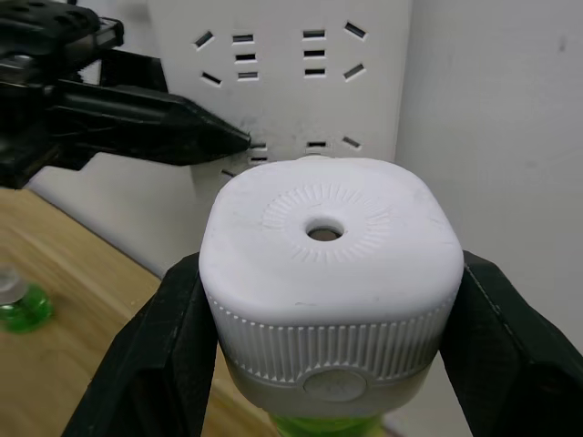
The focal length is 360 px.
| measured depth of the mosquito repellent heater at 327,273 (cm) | 6.9 |
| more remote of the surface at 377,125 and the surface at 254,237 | surface at 377,125 |
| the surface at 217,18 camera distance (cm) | 12.4 |
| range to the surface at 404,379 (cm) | 7.6 |
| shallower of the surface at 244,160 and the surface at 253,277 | surface at 253,277 |
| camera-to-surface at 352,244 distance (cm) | 7.6 |
